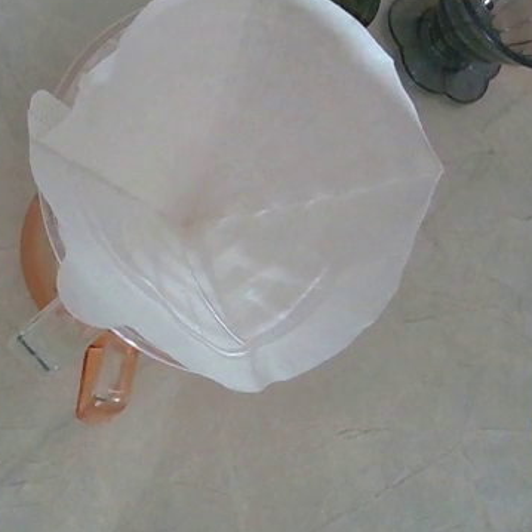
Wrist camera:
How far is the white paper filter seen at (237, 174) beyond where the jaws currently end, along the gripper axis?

3.3 in

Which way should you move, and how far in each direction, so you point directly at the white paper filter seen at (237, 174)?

Left 0.2 in, then up 0.0 in

